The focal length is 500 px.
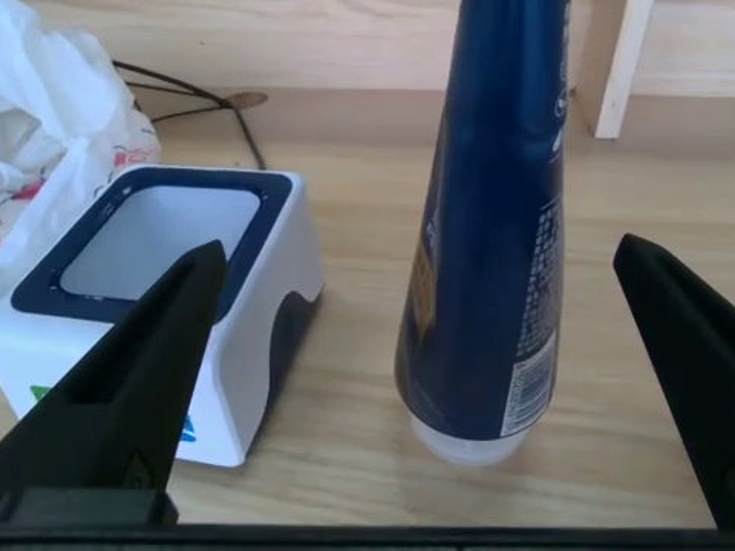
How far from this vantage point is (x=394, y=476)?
188 millimetres

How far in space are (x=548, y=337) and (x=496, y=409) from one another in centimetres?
2.8

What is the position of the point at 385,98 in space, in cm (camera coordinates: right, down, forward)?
(1.8, -17.1, 49.0)

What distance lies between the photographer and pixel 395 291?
10.63 inches

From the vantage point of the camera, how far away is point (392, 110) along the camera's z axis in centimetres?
46.6

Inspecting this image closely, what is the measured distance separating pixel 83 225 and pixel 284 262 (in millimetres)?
89

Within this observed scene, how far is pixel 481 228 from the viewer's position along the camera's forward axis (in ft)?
0.346

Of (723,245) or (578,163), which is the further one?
(578,163)

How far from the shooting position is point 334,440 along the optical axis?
0.202 m

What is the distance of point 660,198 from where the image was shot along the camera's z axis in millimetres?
321

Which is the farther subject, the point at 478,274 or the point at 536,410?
the point at 536,410

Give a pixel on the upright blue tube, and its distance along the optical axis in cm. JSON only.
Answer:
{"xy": [496, 230], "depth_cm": 10.4}

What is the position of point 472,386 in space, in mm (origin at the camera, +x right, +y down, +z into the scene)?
(30, 31, 142)

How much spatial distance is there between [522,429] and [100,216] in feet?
0.639

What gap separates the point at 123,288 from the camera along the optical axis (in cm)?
19.2

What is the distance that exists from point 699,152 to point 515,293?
1.099 feet

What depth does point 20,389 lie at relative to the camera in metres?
0.194

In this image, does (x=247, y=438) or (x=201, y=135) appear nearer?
(x=247, y=438)
